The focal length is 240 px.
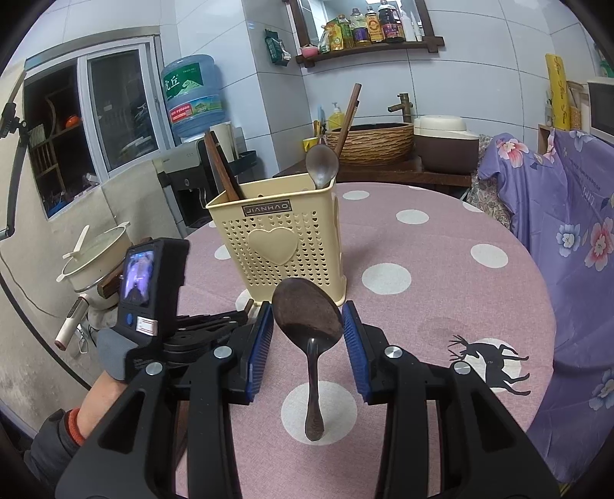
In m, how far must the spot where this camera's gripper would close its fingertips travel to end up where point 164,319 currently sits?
0.110

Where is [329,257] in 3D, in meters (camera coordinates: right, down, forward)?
(0.024, 0.011, 0.254)

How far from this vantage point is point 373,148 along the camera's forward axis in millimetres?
772

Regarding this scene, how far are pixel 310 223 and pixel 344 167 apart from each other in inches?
27.96

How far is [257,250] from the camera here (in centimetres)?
26.4

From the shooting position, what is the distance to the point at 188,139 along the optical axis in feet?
2.930

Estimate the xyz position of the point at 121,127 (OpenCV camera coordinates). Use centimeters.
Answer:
(-93.6, -60.4, 79.0)

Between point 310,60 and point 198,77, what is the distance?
586mm

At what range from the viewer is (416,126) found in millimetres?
642

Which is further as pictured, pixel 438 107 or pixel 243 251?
pixel 438 107

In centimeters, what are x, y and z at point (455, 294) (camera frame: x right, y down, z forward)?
(19.2, 6.2, 26.1)

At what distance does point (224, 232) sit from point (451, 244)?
1.156 feet

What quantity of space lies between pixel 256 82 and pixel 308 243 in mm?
941

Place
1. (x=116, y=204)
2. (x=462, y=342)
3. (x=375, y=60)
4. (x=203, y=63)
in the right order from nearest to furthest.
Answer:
1. (x=462, y=342)
2. (x=203, y=63)
3. (x=116, y=204)
4. (x=375, y=60)

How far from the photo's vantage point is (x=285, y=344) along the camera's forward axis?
257mm

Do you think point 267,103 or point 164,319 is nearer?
point 164,319

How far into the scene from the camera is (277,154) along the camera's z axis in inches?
39.67

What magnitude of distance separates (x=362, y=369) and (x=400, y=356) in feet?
0.049

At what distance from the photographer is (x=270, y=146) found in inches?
38.68

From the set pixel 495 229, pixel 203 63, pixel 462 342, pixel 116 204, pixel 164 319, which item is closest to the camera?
pixel 164 319

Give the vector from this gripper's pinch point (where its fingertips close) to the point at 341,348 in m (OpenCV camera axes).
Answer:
(0.035, 0.073, 0.109)

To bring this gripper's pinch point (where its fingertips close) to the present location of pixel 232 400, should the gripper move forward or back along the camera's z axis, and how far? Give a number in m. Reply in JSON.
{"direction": "back", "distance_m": 0.064}

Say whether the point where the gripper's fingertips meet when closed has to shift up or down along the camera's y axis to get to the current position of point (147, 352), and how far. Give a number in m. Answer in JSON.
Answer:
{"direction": "down", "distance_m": 0.035}

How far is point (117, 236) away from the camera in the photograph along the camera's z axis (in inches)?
24.49

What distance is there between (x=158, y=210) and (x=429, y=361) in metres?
1.209

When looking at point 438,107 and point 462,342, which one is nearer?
point 462,342

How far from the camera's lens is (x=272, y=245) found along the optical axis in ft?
0.838
